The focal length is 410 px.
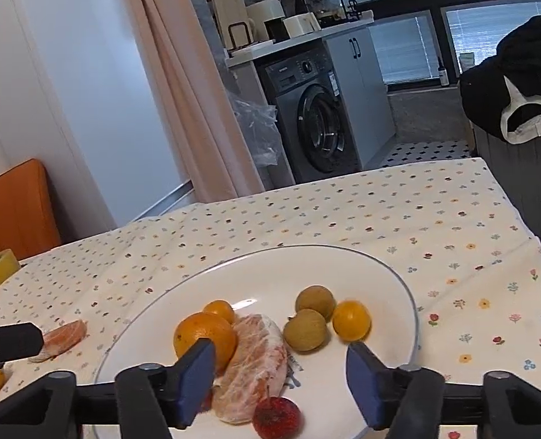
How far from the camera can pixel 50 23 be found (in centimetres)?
93.7

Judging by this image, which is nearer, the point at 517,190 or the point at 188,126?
the point at 517,190

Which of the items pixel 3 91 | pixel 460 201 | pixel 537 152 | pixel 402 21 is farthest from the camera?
pixel 402 21

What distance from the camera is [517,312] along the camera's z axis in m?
0.223

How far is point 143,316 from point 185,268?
0.449 feet

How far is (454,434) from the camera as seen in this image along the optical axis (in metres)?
0.170

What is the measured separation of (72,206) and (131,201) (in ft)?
0.657

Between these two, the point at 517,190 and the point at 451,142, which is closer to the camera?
the point at 517,190

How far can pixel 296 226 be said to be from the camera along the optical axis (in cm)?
43.9

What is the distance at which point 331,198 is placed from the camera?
477 millimetres

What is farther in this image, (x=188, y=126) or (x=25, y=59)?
(x=188, y=126)

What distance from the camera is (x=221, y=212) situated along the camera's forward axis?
549mm

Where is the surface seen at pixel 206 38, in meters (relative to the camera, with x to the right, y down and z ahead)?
(-0.215, -0.608, 1.287)

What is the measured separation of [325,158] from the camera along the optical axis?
1968 mm

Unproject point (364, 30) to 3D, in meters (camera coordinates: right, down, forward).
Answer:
(0.586, -1.206, 2.395)

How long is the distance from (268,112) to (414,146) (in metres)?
1.442

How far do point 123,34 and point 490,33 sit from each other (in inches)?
85.49

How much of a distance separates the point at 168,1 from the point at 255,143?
638 millimetres

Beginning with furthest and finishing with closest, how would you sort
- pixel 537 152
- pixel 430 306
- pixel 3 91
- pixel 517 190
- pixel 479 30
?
pixel 479 30 → pixel 3 91 → pixel 517 190 → pixel 537 152 → pixel 430 306

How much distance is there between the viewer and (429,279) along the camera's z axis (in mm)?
285

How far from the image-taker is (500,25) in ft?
6.853

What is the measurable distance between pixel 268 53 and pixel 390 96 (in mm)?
1295

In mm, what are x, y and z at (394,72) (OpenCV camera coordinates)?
(842, -1022, 2639)
